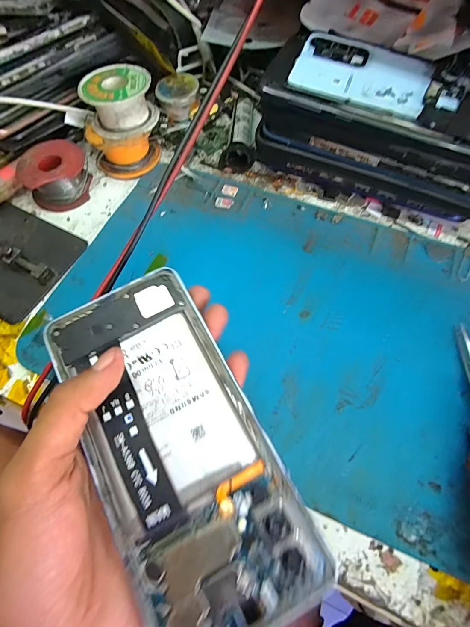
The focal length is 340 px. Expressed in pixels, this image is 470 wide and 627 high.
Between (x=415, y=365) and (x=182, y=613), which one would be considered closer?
(x=182, y=613)

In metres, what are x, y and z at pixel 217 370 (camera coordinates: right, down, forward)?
(-0.008, 0.027, 0.159)

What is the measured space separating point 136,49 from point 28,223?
7.41 inches

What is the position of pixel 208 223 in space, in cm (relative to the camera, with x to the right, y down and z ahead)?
(-2.0, -7.0, 26.4)

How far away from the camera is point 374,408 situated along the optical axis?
19.9 cm

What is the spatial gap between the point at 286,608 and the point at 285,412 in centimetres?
9.0

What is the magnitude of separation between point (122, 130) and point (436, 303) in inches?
10.44

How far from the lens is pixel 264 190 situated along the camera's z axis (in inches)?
10.99

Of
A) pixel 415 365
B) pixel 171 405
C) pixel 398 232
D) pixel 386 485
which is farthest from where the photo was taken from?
pixel 398 232

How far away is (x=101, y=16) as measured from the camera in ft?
0.923

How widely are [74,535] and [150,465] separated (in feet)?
0.112

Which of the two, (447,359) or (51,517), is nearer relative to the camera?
(51,517)

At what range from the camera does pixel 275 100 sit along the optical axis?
0.224m

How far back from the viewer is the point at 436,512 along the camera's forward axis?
6.85 inches

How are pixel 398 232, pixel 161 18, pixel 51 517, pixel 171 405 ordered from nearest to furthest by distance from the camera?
pixel 51 517
pixel 171 405
pixel 398 232
pixel 161 18

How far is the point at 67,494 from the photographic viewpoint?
0.122m

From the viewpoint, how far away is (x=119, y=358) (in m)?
0.139

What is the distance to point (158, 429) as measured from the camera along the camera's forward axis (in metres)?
0.152

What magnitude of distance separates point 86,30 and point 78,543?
1.184 ft

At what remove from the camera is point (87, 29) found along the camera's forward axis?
0.924 feet

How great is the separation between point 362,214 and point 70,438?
24.6 centimetres

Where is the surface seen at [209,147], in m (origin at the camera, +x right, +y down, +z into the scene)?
(-0.023, -0.148, 0.303)

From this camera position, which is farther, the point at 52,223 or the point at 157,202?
the point at 52,223
